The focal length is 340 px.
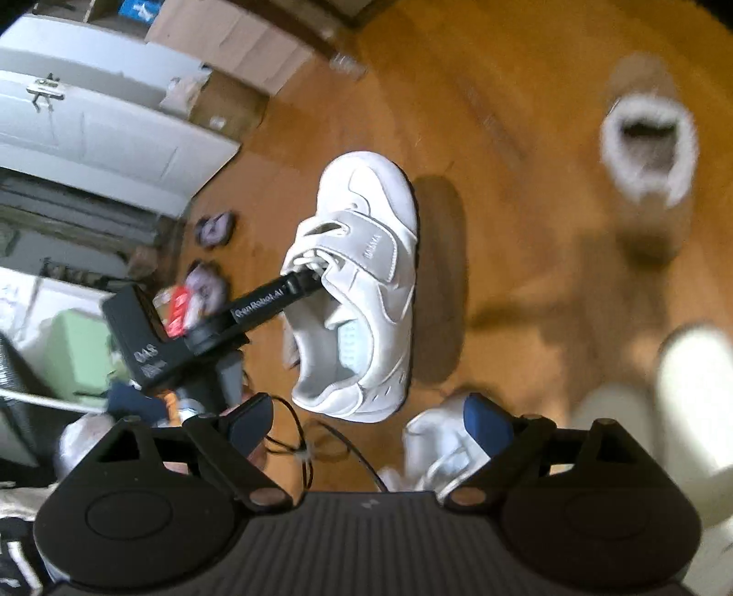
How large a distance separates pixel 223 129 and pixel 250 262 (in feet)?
2.255

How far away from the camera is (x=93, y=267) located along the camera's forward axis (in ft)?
6.595

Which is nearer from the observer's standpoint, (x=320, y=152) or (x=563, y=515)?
(x=563, y=515)

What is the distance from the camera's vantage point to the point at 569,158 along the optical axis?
297 millimetres

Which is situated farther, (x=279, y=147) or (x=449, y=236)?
(x=279, y=147)

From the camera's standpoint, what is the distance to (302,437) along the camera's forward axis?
1.717 feet

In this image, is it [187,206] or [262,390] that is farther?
[187,206]

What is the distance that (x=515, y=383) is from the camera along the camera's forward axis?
30.7 centimetres

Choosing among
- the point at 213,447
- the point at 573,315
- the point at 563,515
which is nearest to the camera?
the point at 563,515

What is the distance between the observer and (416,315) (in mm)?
414

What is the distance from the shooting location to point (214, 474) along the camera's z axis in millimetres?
64

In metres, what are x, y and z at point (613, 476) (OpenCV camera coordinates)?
(0.052, 0.034, 0.053)

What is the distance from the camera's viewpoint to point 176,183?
1.457 metres

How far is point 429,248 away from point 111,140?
151.3cm

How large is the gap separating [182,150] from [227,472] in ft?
4.965

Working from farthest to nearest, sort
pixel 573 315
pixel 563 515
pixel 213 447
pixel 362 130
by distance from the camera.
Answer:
pixel 362 130
pixel 573 315
pixel 213 447
pixel 563 515

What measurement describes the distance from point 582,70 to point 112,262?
2991mm

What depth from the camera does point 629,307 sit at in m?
0.236

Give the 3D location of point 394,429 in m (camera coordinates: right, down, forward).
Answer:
(0.030, 0.137, 0.401)

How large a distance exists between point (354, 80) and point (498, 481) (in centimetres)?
84.5

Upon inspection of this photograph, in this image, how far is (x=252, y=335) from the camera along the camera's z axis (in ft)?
2.359

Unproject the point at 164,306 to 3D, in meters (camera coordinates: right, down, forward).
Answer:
(-0.729, -0.040, 1.054)

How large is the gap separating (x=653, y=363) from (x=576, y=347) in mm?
78
